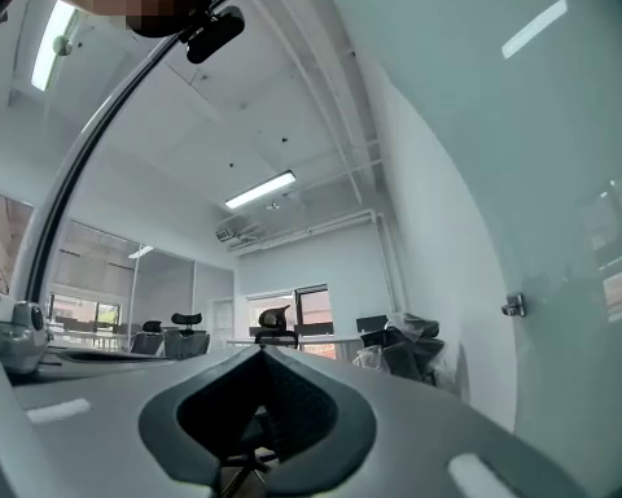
Distance of point x=114, y=315 from the lens?
198 centimetres.

Distance of point x=241, y=278 from the lens?
488 centimetres.

Distance of point x=394, y=352 from the lens?
162 centimetres.

Distance of point x=371, y=218 from the lens?
382 centimetres.

